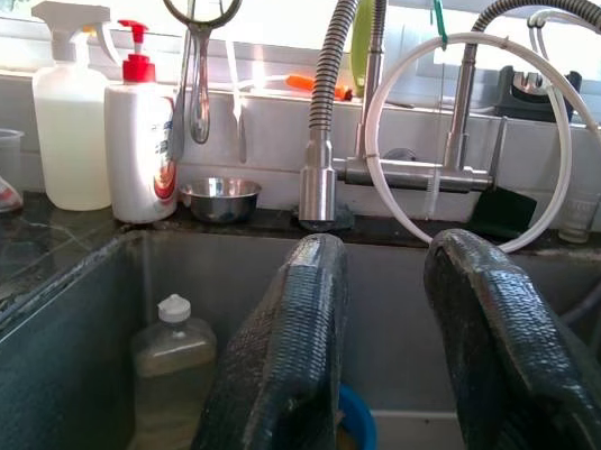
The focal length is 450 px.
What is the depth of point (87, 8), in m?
0.421
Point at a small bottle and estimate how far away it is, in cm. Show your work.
Position in the image: (174, 351)
Endpoints: (171, 295), (178, 449)
Size in the image = sqrt((178 - 171)^2 + (449 - 295)^2) = 154 px
Actual size ≈ 16.0 cm
Distance = focal length * actual size / size in the image = 450 * 16.0 / 154 = 46.8 cm
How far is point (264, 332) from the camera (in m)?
0.063
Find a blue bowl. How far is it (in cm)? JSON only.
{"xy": [358, 422], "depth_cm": 46.4}
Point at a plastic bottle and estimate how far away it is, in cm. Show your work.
Position in the image: (139, 107)
Endpoints: (136, 21), (142, 223)
Size in the image = sqrt((142 - 136)^2 + (223 - 21)^2) = 202 px
Actual size ≈ 19.0 cm
Distance = focal length * actual size / size in the image = 450 * 19.0 / 202 = 42.3 cm
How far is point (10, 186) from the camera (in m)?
0.442
